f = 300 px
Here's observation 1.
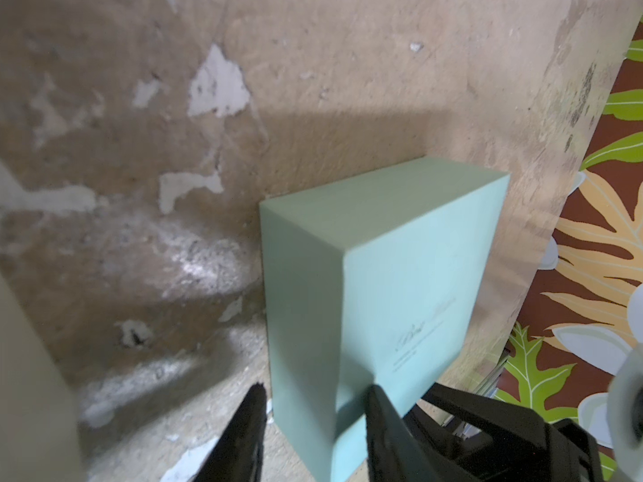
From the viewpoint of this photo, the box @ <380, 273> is 7.6 cm away.
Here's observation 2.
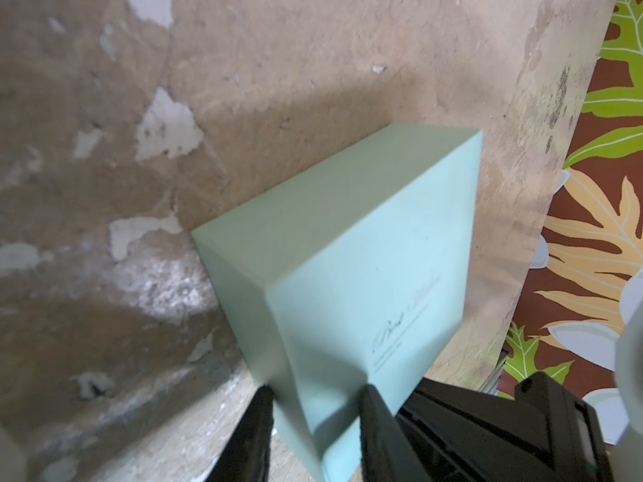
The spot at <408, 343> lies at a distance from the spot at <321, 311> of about 5.5 cm.
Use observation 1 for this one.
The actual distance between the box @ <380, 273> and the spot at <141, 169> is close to 5.9 cm.
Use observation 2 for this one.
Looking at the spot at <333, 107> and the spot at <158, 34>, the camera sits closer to the spot at <158, 34>.
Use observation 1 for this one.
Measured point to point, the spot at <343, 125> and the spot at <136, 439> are 10.8 cm apart.
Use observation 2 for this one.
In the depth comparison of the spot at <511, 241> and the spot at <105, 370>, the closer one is the spot at <105, 370>.
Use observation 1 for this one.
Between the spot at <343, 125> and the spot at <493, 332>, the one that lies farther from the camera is the spot at <493, 332>.
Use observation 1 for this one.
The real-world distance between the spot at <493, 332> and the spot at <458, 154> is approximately 32.7 cm.
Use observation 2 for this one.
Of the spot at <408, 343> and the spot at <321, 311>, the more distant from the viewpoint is the spot at <408, 343>.
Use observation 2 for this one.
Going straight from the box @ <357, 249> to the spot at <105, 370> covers 6.7 cm.
